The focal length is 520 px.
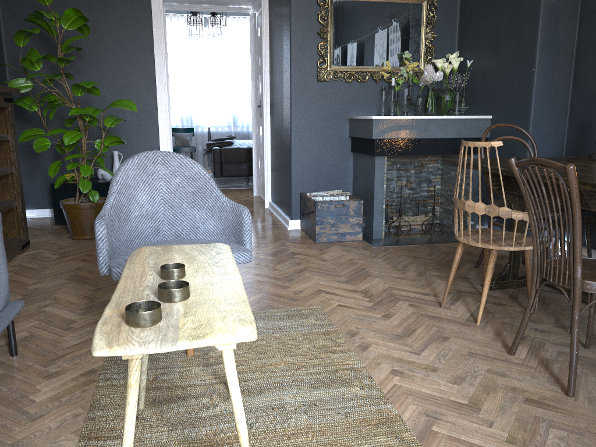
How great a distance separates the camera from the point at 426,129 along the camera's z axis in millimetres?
4002

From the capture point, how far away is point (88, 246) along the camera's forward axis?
3957mm

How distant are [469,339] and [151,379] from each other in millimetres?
1351

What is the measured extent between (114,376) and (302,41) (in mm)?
3213

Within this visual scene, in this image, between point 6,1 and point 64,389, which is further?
point 6,1

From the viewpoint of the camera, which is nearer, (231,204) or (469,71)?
(231,204)

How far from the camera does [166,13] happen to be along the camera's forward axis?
30.8ft

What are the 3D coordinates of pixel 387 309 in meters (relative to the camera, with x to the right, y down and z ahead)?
(0.45, 0.40, 2.62)

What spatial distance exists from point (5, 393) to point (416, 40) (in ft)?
13.1

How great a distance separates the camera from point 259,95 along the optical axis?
6209mm

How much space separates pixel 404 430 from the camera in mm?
1598

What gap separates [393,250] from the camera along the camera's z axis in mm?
3804

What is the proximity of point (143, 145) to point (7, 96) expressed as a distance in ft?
5.62

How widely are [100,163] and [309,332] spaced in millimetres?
2820

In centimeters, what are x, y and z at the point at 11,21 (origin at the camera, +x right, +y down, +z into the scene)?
(-265, -195, 477)

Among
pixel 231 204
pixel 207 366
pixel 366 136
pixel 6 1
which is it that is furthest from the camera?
pixel 6 1

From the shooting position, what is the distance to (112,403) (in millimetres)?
1760

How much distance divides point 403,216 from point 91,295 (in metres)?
2.87

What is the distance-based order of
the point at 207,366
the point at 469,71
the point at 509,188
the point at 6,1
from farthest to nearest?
1. the point at 6,1
2. the point at 469,71
3. the point at 509,188
4. the point at 207,366

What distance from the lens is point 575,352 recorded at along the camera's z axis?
1.79 meters

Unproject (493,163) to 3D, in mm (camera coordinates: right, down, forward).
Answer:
(990, -344, 2618)

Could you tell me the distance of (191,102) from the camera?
955cm

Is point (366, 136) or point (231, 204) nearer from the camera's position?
point (231, 204)
